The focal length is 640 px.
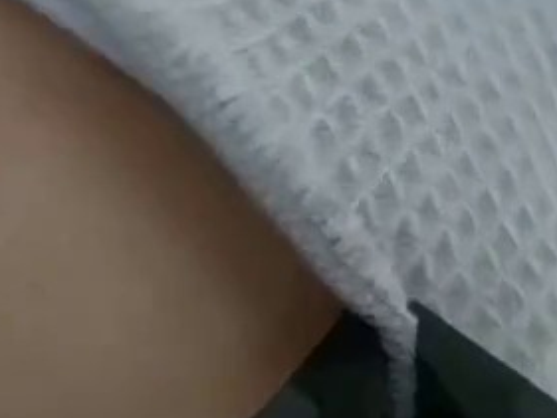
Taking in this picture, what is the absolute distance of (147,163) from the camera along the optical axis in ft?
0.317

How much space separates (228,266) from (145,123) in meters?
0.025

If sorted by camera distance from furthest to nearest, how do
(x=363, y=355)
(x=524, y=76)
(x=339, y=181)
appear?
(x=524, y=76), (x=339, y=181), (x=363, y=355)

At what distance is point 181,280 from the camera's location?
95 millimetres

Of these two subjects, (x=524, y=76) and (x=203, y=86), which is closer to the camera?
(x=203, y=86)

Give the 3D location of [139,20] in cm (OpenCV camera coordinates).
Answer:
(-2.0, -2.7, 9.5)

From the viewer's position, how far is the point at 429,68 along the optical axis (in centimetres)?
12.3

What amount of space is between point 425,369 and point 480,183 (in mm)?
53

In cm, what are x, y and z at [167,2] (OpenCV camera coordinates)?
(-1.6, -3.1, 9.8)

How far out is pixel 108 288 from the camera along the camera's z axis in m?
0.090

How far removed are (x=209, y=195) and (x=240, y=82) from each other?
0.018 meters

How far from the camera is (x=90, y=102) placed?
95mm

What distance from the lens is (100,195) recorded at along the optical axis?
0.092 meters

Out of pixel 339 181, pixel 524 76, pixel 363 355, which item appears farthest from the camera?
pixel 524 76

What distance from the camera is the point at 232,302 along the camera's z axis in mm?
98

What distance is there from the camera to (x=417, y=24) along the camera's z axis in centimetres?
12.4

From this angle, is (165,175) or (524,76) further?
(524,76)

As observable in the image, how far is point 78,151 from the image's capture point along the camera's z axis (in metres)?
0.092

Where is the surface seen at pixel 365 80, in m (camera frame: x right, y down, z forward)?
(0.016, -0.023, 0.114)

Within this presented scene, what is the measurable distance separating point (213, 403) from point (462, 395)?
0.038m

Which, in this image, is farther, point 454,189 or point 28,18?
point 454,189

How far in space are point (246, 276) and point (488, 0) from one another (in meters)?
0.080

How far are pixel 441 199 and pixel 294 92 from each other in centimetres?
3.3
